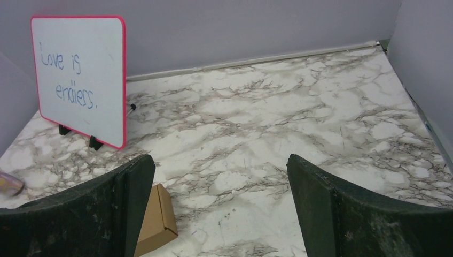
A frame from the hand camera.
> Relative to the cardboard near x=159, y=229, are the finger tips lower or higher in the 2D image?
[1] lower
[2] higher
[2]
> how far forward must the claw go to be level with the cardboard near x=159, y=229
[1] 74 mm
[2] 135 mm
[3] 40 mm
[3]
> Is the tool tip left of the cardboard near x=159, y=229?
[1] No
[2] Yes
[1]
